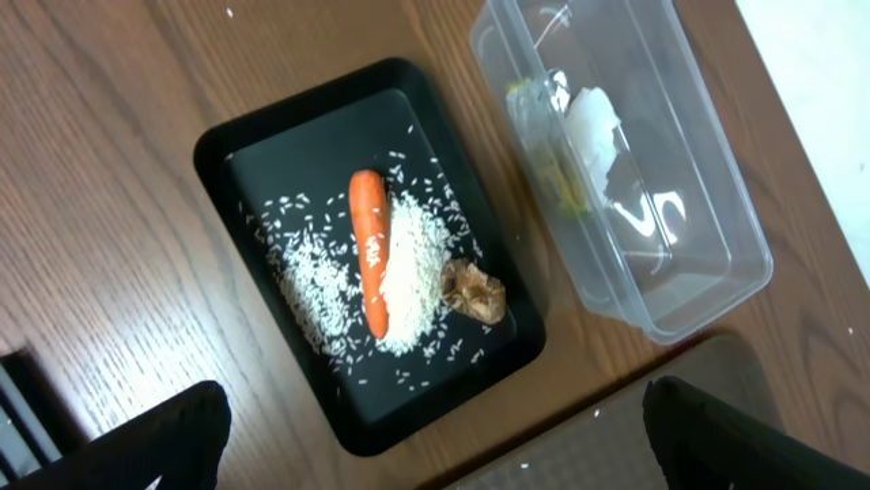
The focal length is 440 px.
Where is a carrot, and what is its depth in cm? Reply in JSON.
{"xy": [367, 195], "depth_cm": 35.3}
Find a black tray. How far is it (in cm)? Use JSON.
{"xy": [291, 150], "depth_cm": 36.4}
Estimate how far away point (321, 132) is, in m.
0.370
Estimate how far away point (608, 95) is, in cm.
43.1
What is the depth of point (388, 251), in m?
0.362
